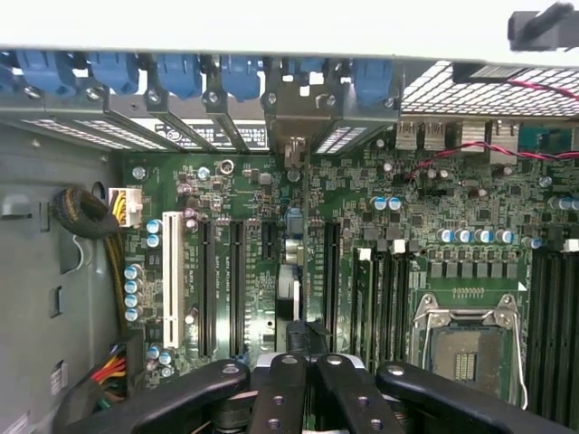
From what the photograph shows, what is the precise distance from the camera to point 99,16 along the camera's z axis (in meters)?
0.08

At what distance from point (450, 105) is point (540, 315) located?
0.544 ft

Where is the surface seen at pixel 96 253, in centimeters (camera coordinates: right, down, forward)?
(-11.6, 2.0, 21.4)

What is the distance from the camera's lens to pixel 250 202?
0.768 ft

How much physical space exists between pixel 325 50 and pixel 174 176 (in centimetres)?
17.1

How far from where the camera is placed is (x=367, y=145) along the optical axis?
233mm

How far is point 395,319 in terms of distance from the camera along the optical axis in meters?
0.24

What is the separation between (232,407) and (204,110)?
0.10 meters

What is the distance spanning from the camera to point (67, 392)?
18.4 cm

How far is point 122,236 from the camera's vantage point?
0.23 m

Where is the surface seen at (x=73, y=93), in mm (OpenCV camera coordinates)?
(-72, -43, 117)

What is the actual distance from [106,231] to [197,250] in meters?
0.06

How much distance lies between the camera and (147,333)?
23.2 centimetres

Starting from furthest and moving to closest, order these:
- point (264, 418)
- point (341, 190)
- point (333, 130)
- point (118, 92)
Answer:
point (341, 190), point (333, 130), point (118, 92), point (264, 418)

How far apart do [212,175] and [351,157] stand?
92 mm

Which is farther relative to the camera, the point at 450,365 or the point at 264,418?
the point at 450,365

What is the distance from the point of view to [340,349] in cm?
23.8

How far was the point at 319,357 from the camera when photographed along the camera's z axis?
0.387 feet

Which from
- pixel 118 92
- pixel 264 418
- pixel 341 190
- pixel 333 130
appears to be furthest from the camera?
pixel 341 190

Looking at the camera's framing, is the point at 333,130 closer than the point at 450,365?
Yes

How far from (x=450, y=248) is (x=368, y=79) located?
166mm

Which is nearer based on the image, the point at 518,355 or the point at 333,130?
the point at 333,130

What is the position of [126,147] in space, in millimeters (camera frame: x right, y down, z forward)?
(-97, -44, 211)
